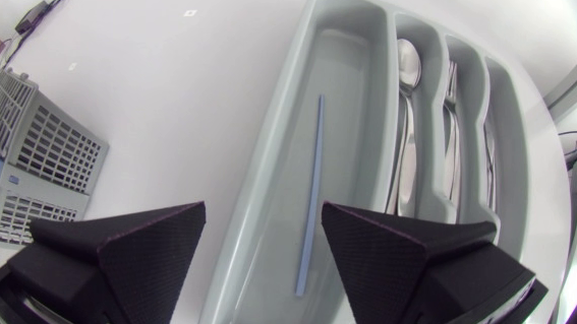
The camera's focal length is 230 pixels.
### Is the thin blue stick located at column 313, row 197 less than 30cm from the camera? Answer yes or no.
yes

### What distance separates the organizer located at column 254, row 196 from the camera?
It's 14.3cm away.

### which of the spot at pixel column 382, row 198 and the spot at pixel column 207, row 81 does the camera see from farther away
I think the spot at pixel column 207, row 81.

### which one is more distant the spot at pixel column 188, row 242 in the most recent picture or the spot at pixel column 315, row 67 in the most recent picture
The spot at pixel column 315, row 67 in the most recent picture is further.

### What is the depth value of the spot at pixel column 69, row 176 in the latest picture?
Approximately 14.1cm.

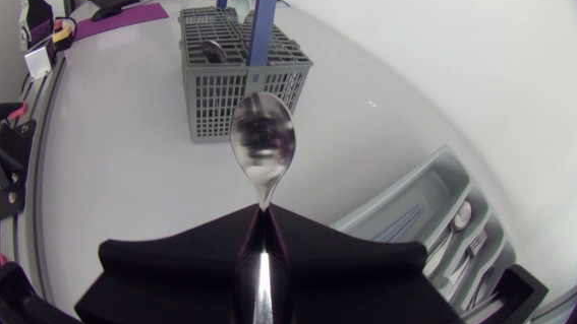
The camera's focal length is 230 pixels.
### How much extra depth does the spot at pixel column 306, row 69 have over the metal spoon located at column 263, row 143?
That's about 17.7cm.

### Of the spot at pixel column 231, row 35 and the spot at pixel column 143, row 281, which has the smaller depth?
The spot at pixel column 143, row 281 is nearer.

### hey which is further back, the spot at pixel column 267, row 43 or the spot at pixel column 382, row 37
The spot at pixel column 382, row 37 is the more distant one.

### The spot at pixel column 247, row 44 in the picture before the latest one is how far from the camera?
Roughly 24.1cm.

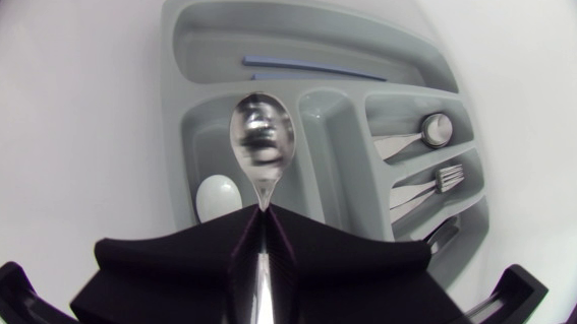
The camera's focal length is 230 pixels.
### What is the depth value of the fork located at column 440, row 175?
24.2cm, roughly.

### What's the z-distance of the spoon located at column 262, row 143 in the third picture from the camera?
9.2cm from the camera.

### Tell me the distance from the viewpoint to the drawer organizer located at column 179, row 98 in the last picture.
Its depth is about 10.8cm.

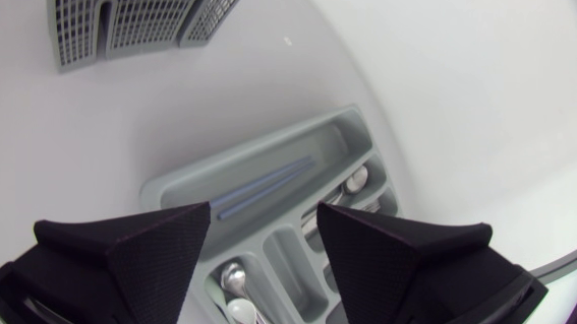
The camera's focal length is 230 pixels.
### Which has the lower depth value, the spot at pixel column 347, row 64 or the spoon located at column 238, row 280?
The spoon located at column 238, row 280 is in front.

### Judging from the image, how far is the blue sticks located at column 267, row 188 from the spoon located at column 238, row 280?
~11.5cm

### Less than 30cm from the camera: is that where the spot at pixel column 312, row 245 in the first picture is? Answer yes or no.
yes

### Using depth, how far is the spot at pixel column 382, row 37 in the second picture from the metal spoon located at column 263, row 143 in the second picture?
About 76.3cm.

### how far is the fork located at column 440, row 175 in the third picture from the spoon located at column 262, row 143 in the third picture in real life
Estimated: 25.0cm.

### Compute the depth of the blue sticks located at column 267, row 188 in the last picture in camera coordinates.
Looks like 27.8cm.

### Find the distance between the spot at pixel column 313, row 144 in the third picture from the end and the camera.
34.7cm, roughly.

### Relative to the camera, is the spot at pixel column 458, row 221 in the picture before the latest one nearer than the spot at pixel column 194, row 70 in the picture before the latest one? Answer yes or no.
no

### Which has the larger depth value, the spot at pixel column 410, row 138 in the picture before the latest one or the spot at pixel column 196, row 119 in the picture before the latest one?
The spot at pixel column 410, row 138 in the picture before the latest one.

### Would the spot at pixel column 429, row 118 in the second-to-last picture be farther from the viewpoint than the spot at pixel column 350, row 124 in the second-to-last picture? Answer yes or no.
yes

